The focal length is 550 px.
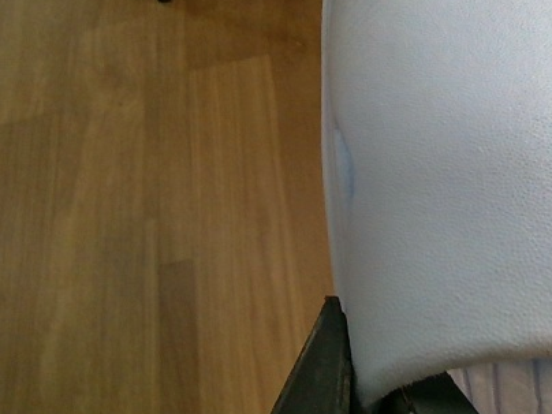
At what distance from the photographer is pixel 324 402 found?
69 millimetres

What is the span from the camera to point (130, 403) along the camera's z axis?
51.5 centimetres

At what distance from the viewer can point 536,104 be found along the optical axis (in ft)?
0.248

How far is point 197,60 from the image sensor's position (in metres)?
0.686

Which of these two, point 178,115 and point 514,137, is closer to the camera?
point 514,137

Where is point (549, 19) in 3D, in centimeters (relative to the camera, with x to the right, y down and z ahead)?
(4.4, -3.0, 8.2)

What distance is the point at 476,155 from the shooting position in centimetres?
7.5

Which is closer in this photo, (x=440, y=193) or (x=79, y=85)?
(x=440, y=193)

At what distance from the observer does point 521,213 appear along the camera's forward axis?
71mm

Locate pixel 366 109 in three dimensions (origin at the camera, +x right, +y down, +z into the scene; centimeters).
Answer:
(1.5, -1.6, 8.7)

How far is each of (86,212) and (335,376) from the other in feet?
1.938

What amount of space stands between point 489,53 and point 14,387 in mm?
585

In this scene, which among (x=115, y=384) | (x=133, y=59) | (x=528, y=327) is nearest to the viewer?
(x=528, y=327)

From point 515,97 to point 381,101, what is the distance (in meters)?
0.020

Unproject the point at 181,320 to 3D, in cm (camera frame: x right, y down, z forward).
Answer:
(-9.1, 11.0, 53.8)

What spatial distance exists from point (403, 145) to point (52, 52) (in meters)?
0.766

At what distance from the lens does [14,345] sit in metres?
0.571

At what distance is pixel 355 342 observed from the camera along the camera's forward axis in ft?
0.255

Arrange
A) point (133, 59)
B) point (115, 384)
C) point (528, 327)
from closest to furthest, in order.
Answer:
point (528, 327) → point (115, 384) → point (133, 59)

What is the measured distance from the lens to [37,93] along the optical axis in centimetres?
72.1

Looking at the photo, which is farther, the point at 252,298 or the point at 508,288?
the point at 252,298

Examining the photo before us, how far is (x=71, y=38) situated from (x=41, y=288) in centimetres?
35.3

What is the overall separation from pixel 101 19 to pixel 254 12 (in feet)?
0.722
